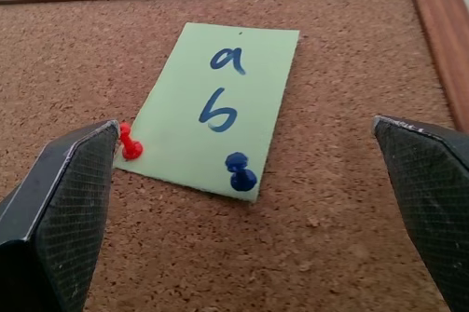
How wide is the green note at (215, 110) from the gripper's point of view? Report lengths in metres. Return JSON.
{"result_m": 0.051}
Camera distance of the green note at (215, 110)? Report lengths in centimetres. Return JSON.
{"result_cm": 14.0}
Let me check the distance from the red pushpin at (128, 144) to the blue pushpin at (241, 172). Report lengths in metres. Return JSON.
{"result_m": 0.041}
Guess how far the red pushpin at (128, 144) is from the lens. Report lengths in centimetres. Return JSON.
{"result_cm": 12.9}
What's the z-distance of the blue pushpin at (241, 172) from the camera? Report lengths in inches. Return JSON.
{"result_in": 4.6}
